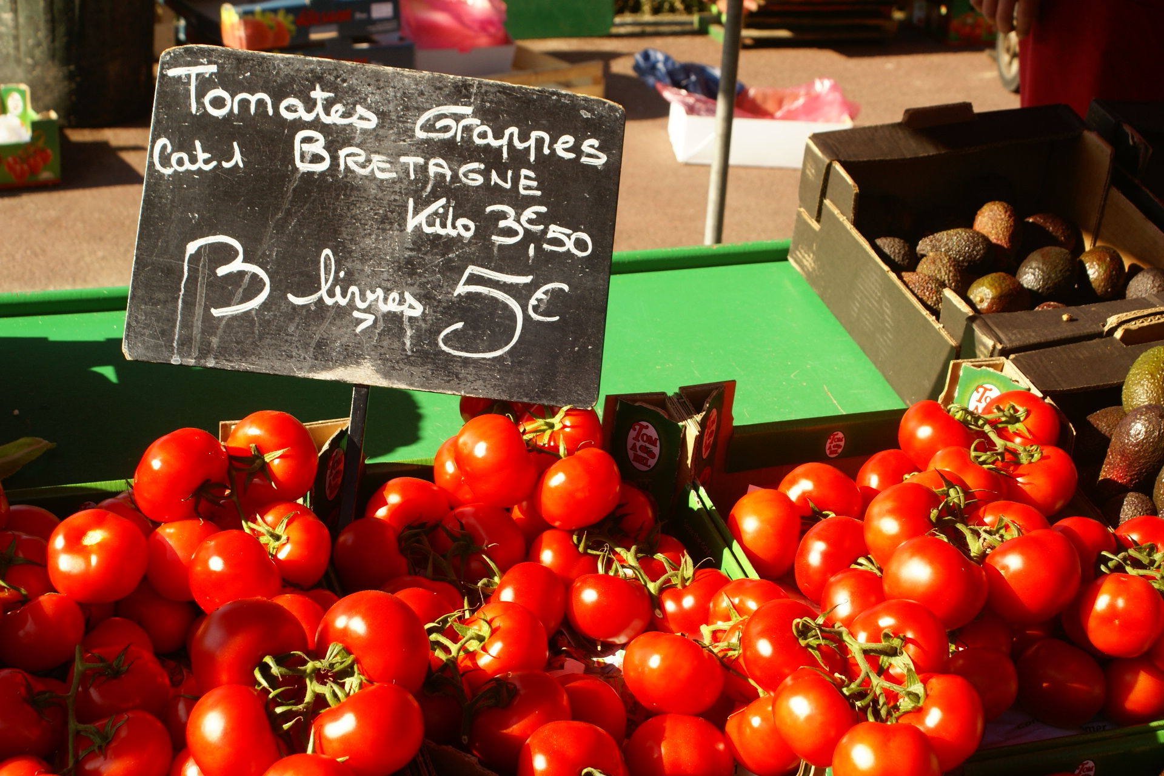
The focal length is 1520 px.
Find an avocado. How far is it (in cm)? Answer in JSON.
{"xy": [960, 249], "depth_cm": 148.1}
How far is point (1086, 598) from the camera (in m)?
1.08
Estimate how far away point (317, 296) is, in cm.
110.5
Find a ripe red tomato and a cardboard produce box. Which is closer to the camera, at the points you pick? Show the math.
Ripe red tomato: pixel (242, 641), depth ~ 96.4 cm
Cardboard produce box: pixel (926, 188), depth ~ 161.6 cm
Depths: 96.4 < 161.6
Answer: ripe red tomato
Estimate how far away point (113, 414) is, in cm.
134.9
